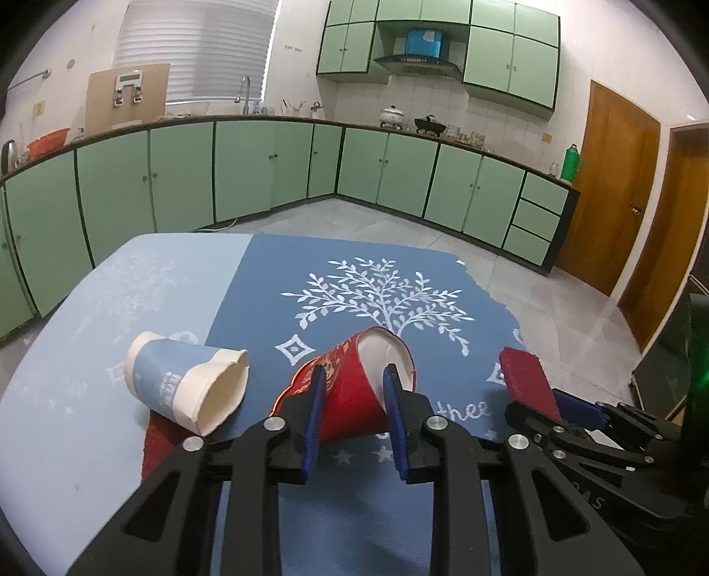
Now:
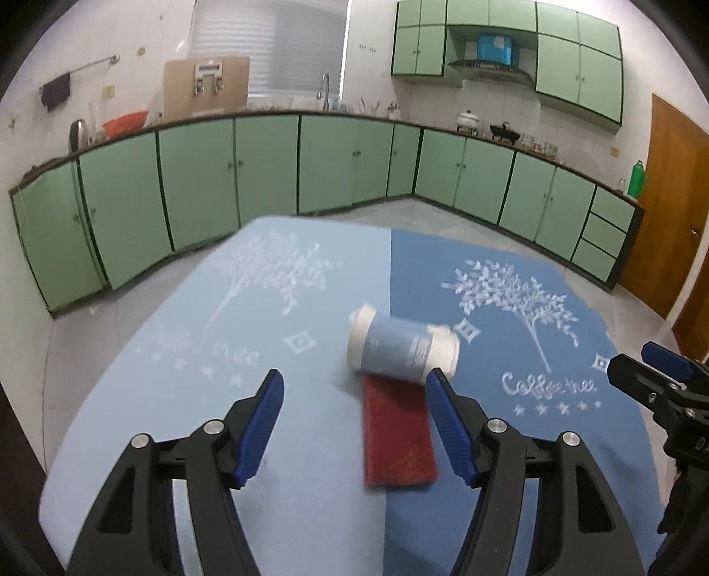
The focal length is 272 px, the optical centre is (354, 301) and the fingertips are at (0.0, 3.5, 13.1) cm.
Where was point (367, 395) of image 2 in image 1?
[147, 432]
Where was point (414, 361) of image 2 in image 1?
[164, 400]
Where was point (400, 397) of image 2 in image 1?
[177, 436]
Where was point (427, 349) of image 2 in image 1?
[174, 388]
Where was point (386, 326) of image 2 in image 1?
[150, 359]
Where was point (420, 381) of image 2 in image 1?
[177, 422]
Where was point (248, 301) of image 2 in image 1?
[93, 330]
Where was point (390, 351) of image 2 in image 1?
[149, 387]
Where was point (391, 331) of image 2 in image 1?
[151, 365]
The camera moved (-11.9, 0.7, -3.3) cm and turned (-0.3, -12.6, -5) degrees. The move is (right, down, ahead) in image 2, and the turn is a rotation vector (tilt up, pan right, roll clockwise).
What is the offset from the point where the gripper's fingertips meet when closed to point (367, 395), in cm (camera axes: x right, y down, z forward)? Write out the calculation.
Match in image 1: (147, 432)
Lens distortion: too large to triangulate
Estimated depth ~ 18.2 cm
Right of the camera ~ 0.9 cm
Down from the camera ~ 6.5 cm
From the fingertips = (right, down, depth) - fingertips = (0.9, 6.5, 18.2) - (0.0, 3.5, 13.1) = (0.9, 3.0, 5.1) cm
Between the fingers? no
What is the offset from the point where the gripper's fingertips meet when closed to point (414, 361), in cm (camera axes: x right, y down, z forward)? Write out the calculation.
Match in image 1: (164, 400)
Lens distortion: too large to triangulate
Estimated depth ~ 16.9 cm
Right of the camera ~ 3.9 cm
Down from the camera ~ 3.8 cm
From the fingertips = (right, down, depth) - fingertips = (3.9, 3.8, 16.9) - (0.0, 3.5, 13.1) = (3.9, 0.3, 3.8) cm
Between the fingers? no
